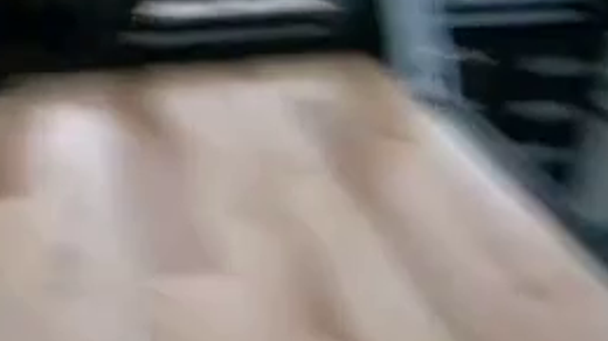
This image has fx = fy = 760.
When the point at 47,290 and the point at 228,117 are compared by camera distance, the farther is the point at 228,117.
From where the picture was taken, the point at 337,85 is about 60.8 cm away.
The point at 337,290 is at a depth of 36.6 cm.
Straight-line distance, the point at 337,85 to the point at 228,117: 10.5 cm.
